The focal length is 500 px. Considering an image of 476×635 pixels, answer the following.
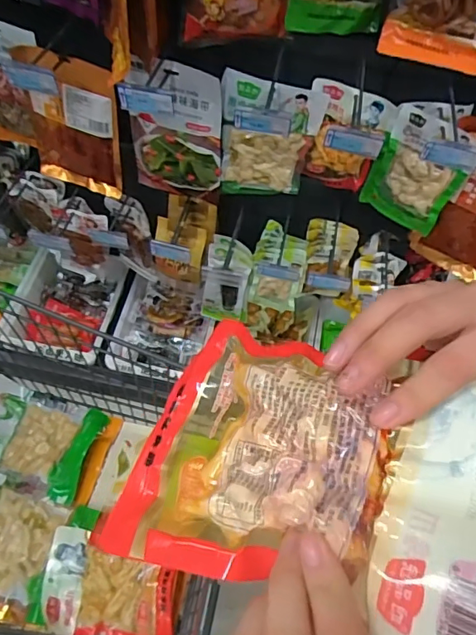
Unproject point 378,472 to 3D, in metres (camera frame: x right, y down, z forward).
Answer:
(0.065, 0.072, 0.232)

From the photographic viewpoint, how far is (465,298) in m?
0.26

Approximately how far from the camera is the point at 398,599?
0.20m

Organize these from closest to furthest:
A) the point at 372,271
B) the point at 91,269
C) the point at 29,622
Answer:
the point at 29,622, the point at 372,271, the point at 91,269

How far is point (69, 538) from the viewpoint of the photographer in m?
0.82

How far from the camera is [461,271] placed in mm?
1022

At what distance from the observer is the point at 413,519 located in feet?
0.71

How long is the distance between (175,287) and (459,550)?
3.602 feet

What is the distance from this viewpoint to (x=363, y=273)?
3.651ft

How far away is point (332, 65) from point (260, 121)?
1.049 feet

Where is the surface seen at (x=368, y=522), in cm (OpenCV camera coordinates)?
(5.7, 9.0, 22.1)

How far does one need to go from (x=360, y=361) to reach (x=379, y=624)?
0.11 m

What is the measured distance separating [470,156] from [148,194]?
716 mm

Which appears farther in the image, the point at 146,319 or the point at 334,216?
the point at 146,319

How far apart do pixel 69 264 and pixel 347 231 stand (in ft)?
2.31

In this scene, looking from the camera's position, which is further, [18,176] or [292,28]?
[18,176]

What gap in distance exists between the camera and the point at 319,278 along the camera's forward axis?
103.9 cm

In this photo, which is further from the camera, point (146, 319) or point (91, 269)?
point (146, 319)

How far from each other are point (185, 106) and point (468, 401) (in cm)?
82.6

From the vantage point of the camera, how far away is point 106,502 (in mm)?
877

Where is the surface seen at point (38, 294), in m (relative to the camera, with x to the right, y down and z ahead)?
(-0.578, -0.066, 1.454)

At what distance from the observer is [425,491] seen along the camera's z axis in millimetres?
224

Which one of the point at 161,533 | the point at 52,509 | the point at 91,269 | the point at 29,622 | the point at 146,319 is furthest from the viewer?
the point at 146,319
